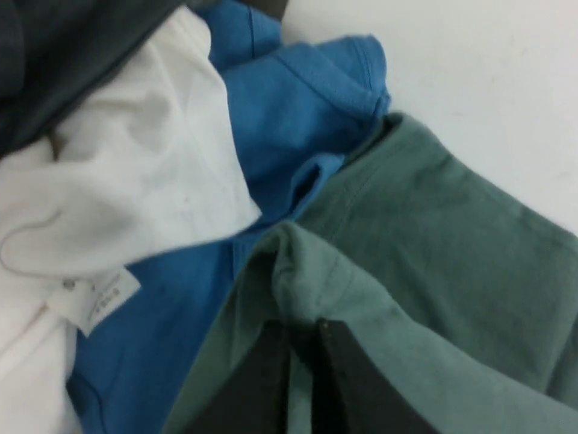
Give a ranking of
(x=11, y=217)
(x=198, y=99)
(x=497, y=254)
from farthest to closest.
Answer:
(x=497, y=254) > (x=198, y=99) > (x=11, y=217)

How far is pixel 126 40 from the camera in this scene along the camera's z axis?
0.586 ft

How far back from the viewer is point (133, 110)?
179mm

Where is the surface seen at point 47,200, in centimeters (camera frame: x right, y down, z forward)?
(-6.7, -0.5, 15.3)

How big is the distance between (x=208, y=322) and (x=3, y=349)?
7.0 centimetres

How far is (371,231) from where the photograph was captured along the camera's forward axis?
0.790 ft

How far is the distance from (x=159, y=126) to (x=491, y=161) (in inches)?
6.34

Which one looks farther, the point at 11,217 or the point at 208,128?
the point at 208,128

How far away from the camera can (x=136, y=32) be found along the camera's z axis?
18.0 centimetres

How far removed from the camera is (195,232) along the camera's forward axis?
0.192 meters

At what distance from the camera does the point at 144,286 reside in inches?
7.76

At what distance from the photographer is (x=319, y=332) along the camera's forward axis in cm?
10.8

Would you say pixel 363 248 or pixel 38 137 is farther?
pixel 363 248

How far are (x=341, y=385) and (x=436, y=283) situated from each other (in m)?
0.163

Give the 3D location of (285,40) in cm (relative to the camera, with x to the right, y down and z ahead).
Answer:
(-0.2, -8.2, 25.3)

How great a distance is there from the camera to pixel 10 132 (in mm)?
169

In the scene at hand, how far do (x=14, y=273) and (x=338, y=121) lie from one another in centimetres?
13.6

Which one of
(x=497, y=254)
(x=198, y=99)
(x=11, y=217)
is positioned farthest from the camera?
(x=497, y=254)

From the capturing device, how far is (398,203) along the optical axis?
0.245 m

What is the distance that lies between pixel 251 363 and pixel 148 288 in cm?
11.3

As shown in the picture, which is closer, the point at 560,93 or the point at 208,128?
the point at 208,128

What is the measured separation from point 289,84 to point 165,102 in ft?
0.178

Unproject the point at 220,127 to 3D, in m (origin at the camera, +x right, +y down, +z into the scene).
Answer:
(-0.025, -0.033, 0.201)
